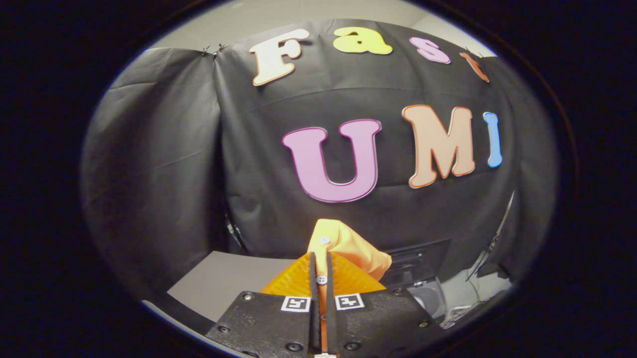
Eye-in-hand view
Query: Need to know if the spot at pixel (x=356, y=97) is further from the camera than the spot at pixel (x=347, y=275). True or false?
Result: true
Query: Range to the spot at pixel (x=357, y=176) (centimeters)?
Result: 51.0 cm
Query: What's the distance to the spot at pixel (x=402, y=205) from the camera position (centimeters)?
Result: 51.9 cm
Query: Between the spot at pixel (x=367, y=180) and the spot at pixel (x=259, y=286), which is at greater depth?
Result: the spot at pixel (x=367, y=180)
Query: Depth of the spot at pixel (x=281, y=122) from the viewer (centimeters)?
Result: 50.0 cm
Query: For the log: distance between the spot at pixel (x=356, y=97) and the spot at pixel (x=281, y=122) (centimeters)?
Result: 26.1 cm
